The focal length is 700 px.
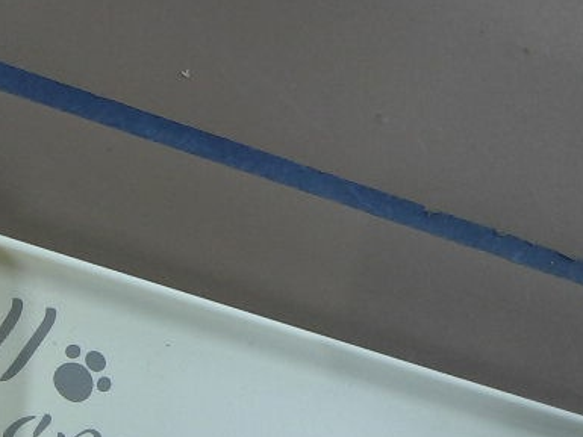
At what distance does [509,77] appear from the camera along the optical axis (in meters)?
0.296

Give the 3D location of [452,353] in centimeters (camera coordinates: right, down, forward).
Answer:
(6.2, 5.2, 28.4)

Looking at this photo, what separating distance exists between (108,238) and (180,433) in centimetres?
7.5

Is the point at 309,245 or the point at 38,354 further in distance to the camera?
the point at 309,245

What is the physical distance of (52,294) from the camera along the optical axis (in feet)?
0.809

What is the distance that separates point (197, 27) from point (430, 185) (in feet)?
0.364

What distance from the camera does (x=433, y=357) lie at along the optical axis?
0.282m

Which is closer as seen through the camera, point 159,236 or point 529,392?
point 159,236

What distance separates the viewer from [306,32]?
0.904ft

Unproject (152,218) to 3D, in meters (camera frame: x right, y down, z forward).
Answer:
(-0.051, 0.000, 0.258)

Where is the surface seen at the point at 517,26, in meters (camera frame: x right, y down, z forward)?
(0.094, -0.081, 0.298)

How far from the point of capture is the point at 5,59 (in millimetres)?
247

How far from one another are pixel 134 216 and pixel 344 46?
0.351 ft

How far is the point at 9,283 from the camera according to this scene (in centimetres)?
24.3

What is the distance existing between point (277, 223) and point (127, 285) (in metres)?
0.061

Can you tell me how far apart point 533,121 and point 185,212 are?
0.149m

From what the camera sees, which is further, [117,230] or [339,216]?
[339,216]

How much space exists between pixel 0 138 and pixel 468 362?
19.7 cm

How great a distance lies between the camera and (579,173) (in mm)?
302

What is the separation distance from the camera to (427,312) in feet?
0.928

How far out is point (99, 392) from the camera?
0.250 metres
